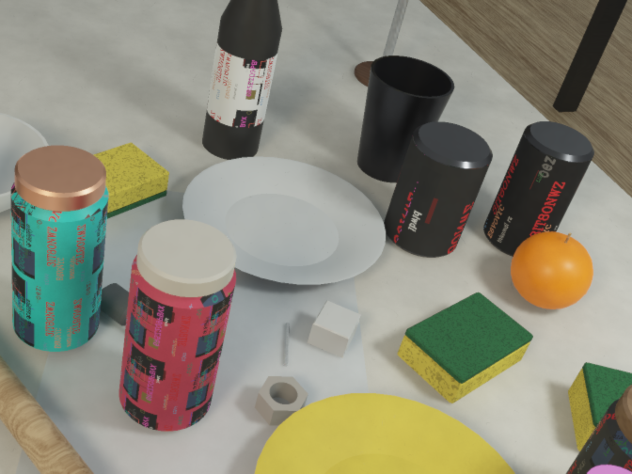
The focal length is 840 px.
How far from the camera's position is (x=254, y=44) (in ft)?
2.566

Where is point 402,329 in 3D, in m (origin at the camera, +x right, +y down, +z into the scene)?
(0.073, 0.078, 0.714)

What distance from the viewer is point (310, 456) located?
57.7 cm

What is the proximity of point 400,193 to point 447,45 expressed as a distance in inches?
19.56

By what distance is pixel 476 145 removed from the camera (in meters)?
0.763

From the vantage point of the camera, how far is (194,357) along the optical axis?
20.94 inches

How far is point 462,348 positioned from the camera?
2.187ft

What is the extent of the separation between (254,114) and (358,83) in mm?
260

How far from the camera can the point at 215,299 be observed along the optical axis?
1.675ft

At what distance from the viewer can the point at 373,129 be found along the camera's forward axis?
2.811 ft

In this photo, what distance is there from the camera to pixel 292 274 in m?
0.720

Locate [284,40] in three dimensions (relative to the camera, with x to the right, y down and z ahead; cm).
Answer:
(-4.2, -25.9, 110.8)

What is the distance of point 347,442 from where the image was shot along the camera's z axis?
0.596 m

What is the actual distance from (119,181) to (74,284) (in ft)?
0.633

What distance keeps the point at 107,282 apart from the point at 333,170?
299 millimetres

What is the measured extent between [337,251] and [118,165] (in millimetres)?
216

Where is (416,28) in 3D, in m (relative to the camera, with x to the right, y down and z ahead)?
(0.146, -0.304, 1.232)

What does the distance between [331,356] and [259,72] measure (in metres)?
0.294
